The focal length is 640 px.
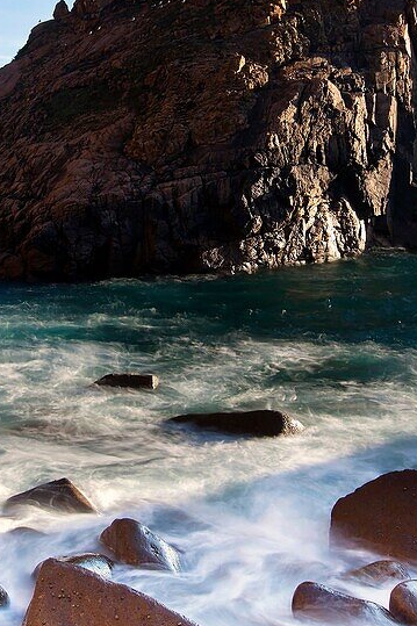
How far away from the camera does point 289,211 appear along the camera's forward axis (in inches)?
1356

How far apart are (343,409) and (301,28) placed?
3430 centimetres

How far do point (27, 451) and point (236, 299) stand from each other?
628 inches

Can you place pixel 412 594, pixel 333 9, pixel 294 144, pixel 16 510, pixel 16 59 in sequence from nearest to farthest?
pixel 412 594
pixel 16 510
pixel 294 144
pixel 333 9
pixel 16 59

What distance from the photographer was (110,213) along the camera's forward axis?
30.7 m

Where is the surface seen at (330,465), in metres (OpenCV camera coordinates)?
(1.69, 2.07, 9.83)

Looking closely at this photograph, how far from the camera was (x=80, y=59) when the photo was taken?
143 ft

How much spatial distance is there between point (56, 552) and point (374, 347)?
12633 millimetres

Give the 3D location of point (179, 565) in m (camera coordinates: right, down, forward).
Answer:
(-0.31, 2.38, 6.77)

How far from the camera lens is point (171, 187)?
31.2 m

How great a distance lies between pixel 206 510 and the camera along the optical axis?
8265 mm

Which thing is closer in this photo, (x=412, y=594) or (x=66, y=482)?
(x=412, y=594)

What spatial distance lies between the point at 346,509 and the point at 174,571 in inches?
88.8

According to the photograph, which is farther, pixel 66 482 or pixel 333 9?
pixel 333 9

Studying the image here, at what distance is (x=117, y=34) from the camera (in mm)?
43322

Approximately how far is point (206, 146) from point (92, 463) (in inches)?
1012

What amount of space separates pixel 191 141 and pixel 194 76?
5.41 m

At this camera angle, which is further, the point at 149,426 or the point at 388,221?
the point at 388,221

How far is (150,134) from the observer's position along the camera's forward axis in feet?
111

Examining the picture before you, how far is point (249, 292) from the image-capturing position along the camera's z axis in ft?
88.0

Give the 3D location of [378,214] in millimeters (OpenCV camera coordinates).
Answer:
(10543, -6328, 40832)

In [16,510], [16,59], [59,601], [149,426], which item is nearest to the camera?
[59,601]

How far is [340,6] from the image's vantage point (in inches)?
1661
